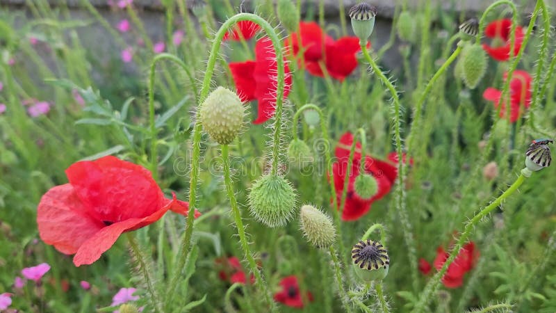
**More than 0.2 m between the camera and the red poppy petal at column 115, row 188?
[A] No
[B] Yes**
[B] Yes

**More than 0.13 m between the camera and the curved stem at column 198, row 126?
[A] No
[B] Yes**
[B] Yes

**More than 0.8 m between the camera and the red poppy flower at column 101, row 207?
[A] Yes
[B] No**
[B] No

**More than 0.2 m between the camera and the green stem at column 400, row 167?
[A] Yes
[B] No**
[A] Yes

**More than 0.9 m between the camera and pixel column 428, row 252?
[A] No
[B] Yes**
[A] No

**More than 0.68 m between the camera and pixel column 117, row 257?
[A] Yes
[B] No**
[B] No

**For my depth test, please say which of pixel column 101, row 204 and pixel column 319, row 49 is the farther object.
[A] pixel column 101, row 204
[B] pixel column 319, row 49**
[B] pixel column 319, row 49

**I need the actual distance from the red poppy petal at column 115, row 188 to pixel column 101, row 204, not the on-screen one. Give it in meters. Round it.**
0.01 m

